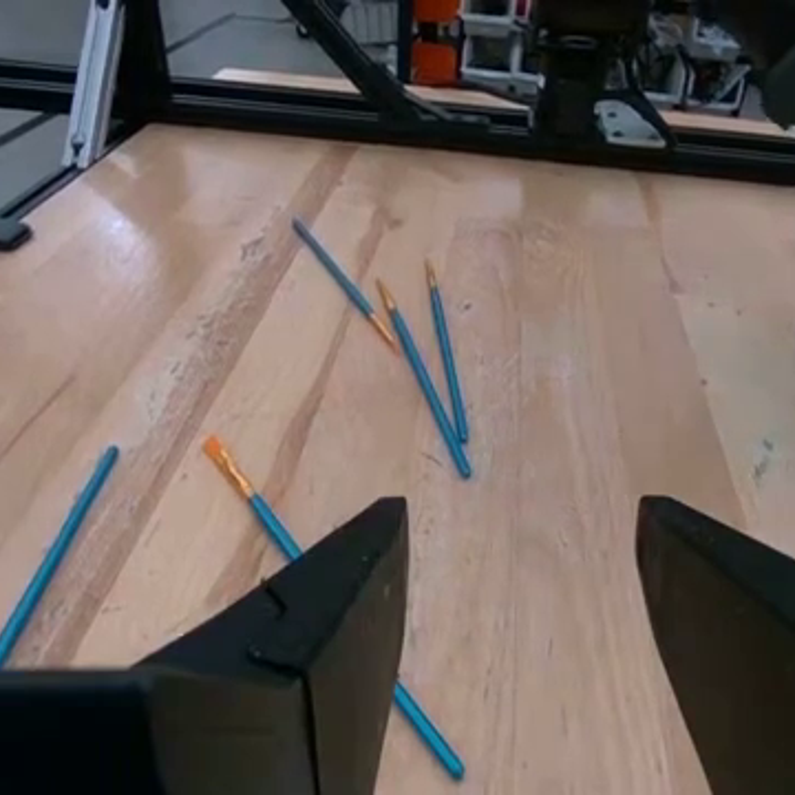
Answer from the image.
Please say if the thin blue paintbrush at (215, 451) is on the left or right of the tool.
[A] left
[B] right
A

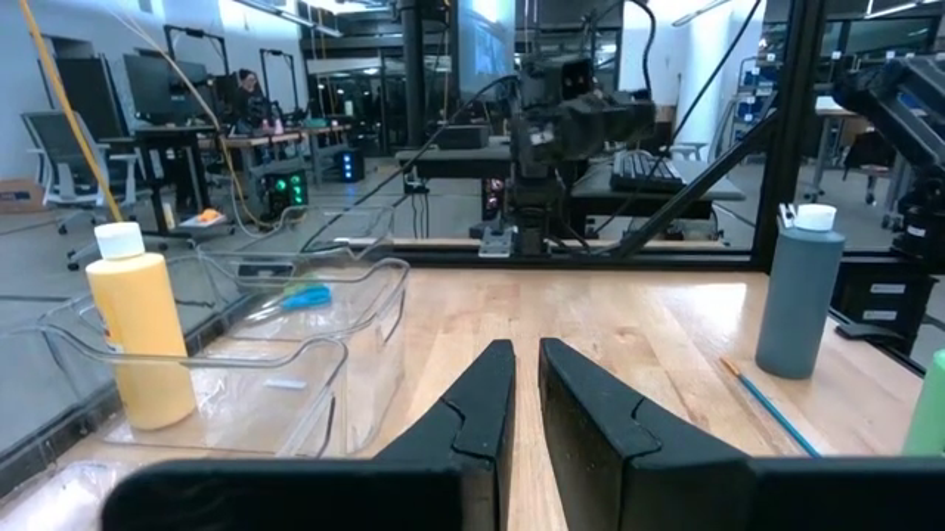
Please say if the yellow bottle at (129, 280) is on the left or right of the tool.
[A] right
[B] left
B

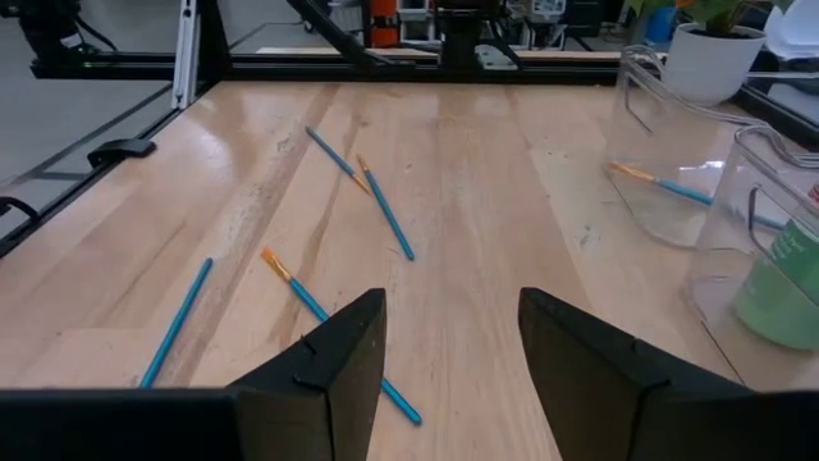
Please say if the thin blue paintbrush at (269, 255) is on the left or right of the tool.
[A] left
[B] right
A

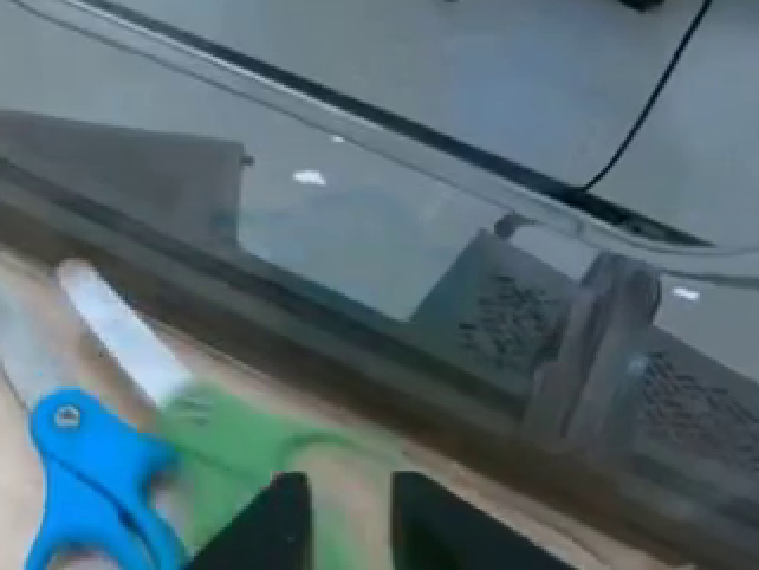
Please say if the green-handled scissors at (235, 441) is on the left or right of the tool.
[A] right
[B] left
B

